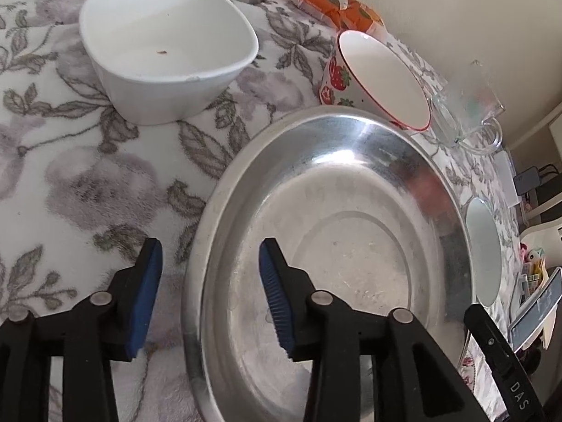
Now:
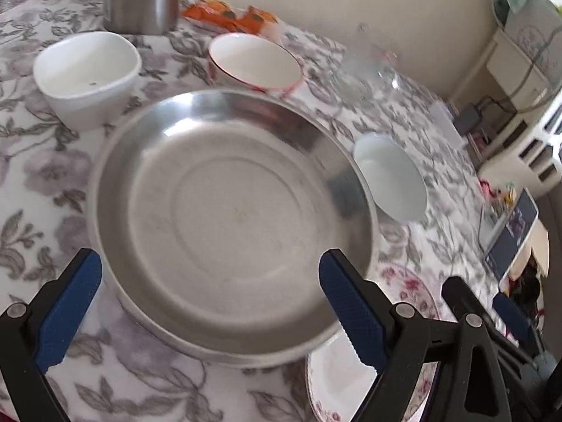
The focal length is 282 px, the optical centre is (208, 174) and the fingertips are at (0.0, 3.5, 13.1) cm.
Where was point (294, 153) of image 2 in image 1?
[415, 215]
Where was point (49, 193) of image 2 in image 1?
[87, 226]
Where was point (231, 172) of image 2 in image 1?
[358, 235]
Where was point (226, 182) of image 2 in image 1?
[353, 250]
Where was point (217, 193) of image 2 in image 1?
[343, 266]
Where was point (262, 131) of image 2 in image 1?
[391, 181]
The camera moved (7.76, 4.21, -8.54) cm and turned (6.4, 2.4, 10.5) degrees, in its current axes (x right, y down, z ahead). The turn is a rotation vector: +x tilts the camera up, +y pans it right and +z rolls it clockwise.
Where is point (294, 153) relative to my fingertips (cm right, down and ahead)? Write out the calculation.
Same point in image 1: (415, 215)
Lens distortion: too large to triangulate
Estimated depth ≈ 26.6 cm
Right of the camera ≈ 8.4 cm
Down from the camera ≈ -2.0 cm
Offset = (right, down, depth) − fingertips = (8.4, -2.0, 26.6) − (0.0, 3.5, 13.1) = (8.4, -5.5, 13.5) cm
Between the fingers? no
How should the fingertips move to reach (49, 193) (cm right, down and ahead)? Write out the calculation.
Same point in image 1: (87, 226)
Lens distortion: large, but it has little effect on this depth
Without the rotation = (87, 226) rotated by (-6.4, -2.4, -10.5) degrees = (84, 284)
Parallax in y = 284 − 193 = 91 px
Pixels from centre = 284 − 174 = 110 px
Depth = (focal length × move down − pixels from centre × move ahead) / parallax = (282 × 4.21 − 110 × (-8.54)) / 91 = (1187.22 − (-939.4)) / 91 = 2126.62 / 91 = 23.4 cm
Right of the camera ≈ -14.9 cm
Down from the camera ≈ 1.8 cm
Offset = (right, down, depth) − fingertips = (-14.9, 1.8, 23.4) − (0.0, 3.5, 13.1) = (-14.9, -1.7, 10.3) cm
Between the fingers? no
